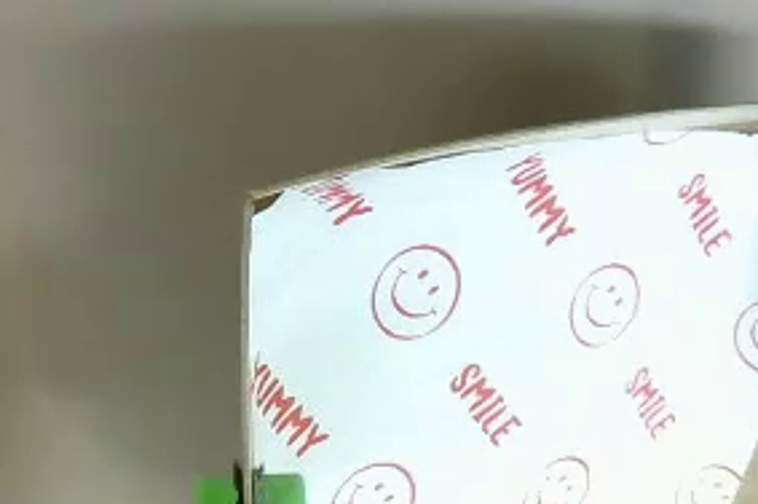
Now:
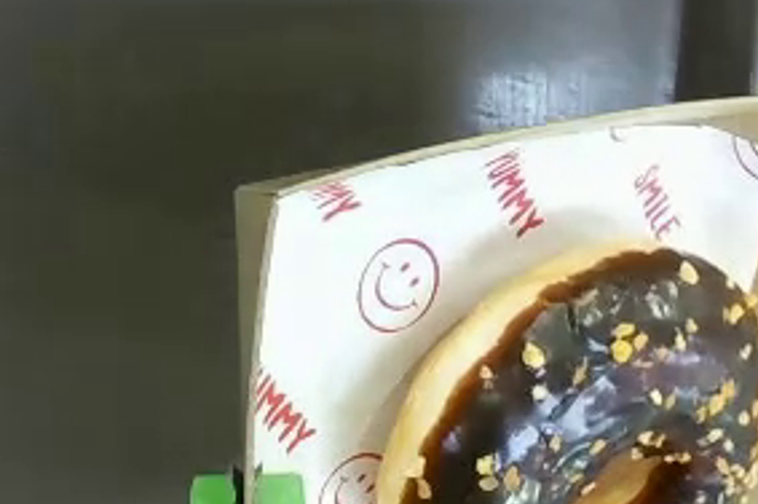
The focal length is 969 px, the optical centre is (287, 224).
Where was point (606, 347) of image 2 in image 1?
moved
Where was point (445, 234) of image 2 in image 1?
moved
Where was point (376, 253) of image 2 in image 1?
moved
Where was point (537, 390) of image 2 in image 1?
moved
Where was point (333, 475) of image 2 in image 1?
moved
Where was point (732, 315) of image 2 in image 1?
moved
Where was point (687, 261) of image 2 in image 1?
moved
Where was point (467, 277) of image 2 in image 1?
moved
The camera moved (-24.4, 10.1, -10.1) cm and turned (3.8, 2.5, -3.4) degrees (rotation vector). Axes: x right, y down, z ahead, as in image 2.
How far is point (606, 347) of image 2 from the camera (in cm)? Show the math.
Same point in image 1: it moved, so can't triangulate
Depth by eye ≈ 14.6 cm
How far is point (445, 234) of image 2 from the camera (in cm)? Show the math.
Same point in image 1: it moved, so can't triangulate
Depth by eye ≈ 14.8 cm
